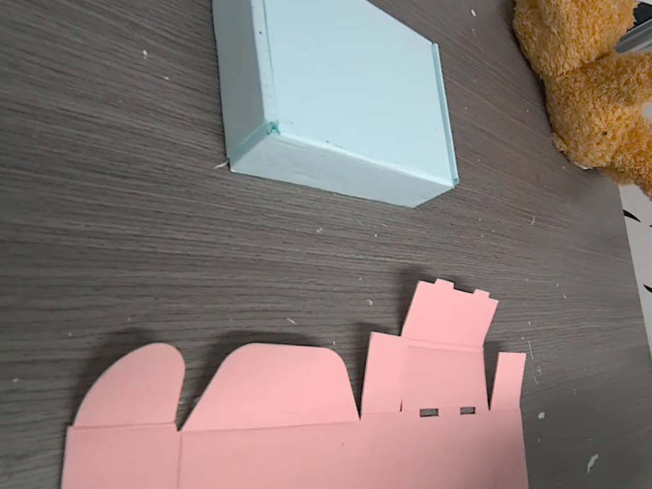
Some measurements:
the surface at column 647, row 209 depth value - 0.727 metres
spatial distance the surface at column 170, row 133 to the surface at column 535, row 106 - 0.455 metres
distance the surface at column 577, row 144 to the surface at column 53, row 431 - 0.560 metres
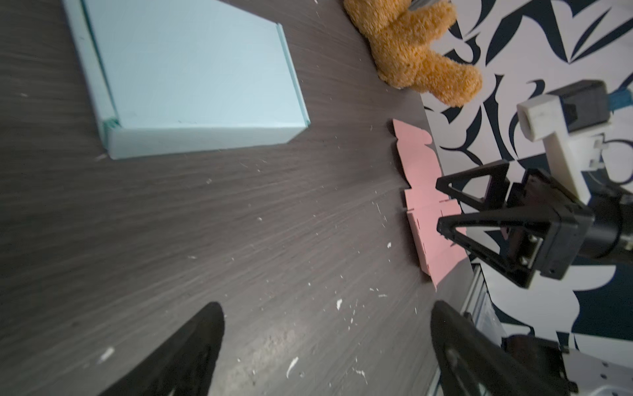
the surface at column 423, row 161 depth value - 0.512 metres
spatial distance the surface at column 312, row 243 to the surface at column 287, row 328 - 0.079 metres
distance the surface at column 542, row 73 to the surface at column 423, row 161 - 0.338 metres
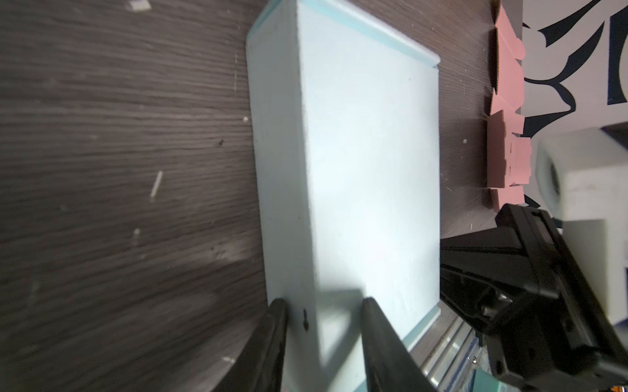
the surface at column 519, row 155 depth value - 0.473 metres
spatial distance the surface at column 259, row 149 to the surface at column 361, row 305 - 0.077 metres
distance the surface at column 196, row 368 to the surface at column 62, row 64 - 0.110 metres
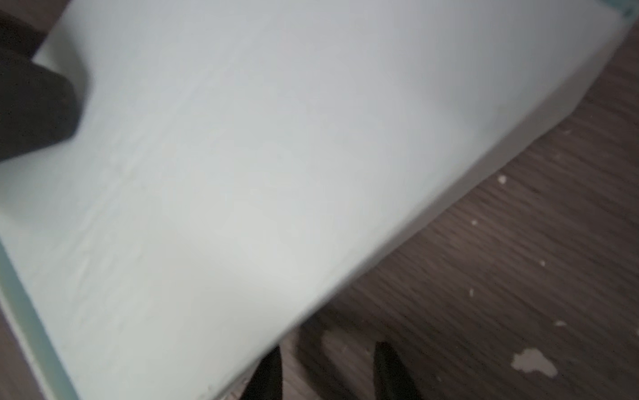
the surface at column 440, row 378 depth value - 0.094 metres
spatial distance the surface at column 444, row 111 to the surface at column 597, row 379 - 0.084 metres
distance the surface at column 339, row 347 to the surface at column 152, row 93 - 0.092 metres
